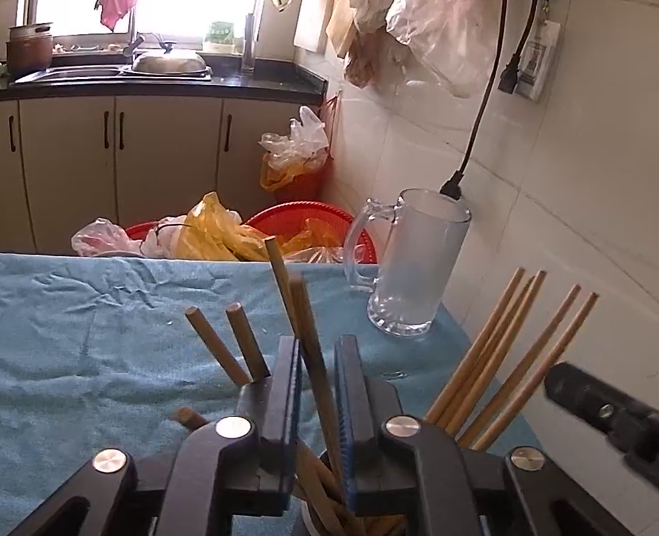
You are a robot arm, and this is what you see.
camera range to the surface at (143, 371): 332mm.
farther from lens, the surface at (382, 250) or the surface at (426, 443): The surface at (382, 250).
depth order the surface at (652, 265) vs the surface at (478, 353) - farther: The surface at (652, 265).
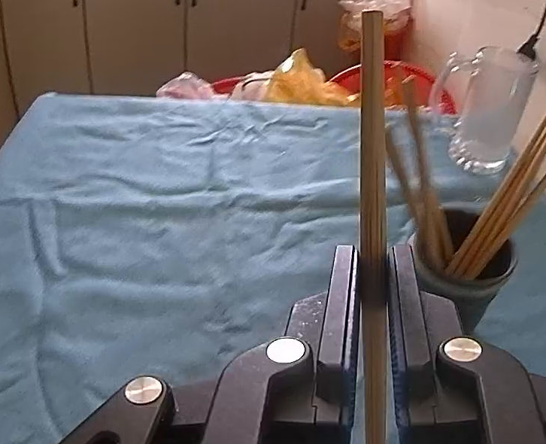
camera range to the surface at (303, 18): 1429mm.
farther from lens, the surface at (50, 419) or the surface at (442, 425): The surface at (50, 419).
depth order the surface at (462, 436) vs the surface at (347, 139) - farther: The surface at (347, 139).
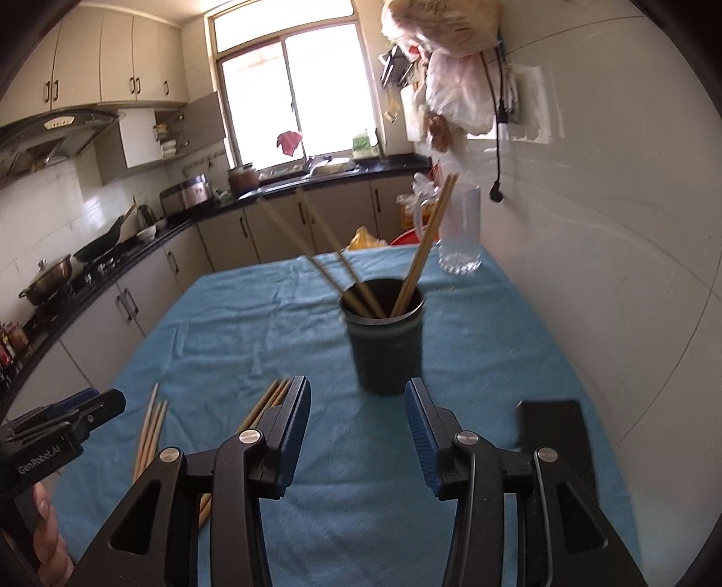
camera range to the surface at (189, 225): 1408mm.
farther from lens, the surface at (183, 143) or the surface at (210, 487): The surface at (183, 143).
depth order the surface at (351, 76) vs the surface at (442, 480) - farther: The surface at (351, 76).
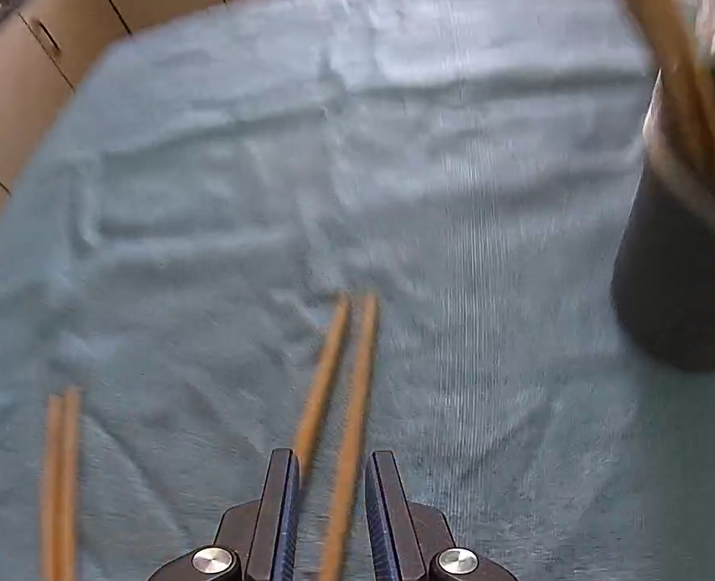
camera range to the surface at (91, 307): 264mm.
farther from lens, the surface at (557, 578) or the surface at (21, 531): The surface at (21, 531).
